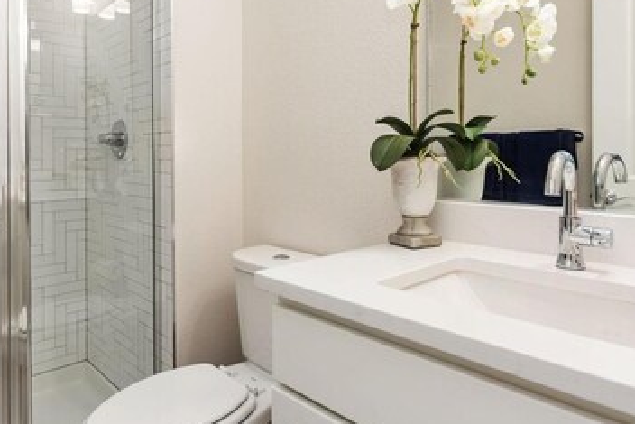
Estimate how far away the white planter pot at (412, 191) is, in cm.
102.1
